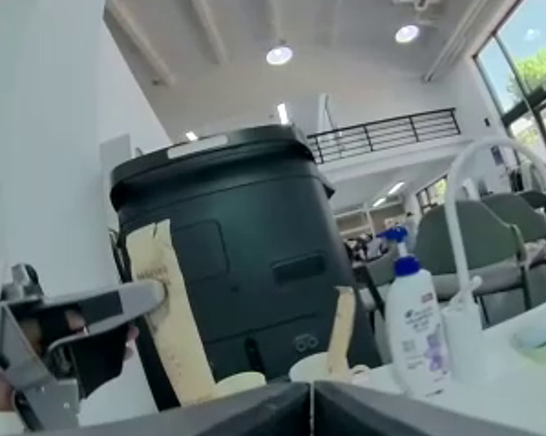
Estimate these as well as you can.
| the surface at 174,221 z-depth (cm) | 60.2 |
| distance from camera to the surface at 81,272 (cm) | 43.6 |
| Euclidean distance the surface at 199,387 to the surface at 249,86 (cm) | 603.8 |
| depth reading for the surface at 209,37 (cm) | 465.1 |
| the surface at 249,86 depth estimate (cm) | 551.7 |
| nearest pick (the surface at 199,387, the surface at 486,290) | surface at 199,387 |
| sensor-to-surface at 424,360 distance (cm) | 31.7 |
